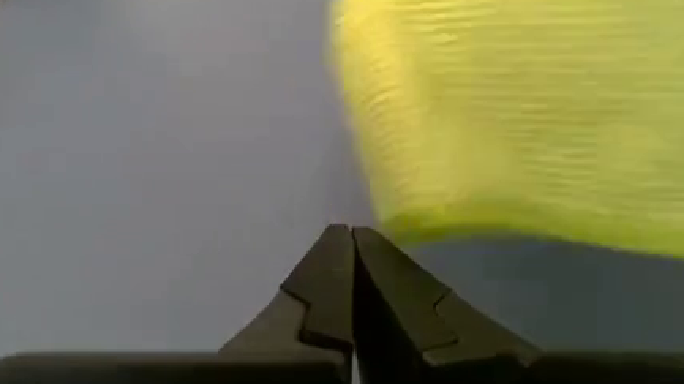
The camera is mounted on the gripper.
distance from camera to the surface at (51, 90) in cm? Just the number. 24.6
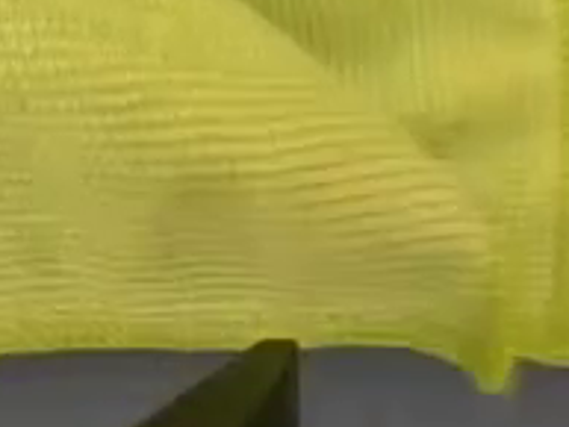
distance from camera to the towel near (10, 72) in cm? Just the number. 10.7
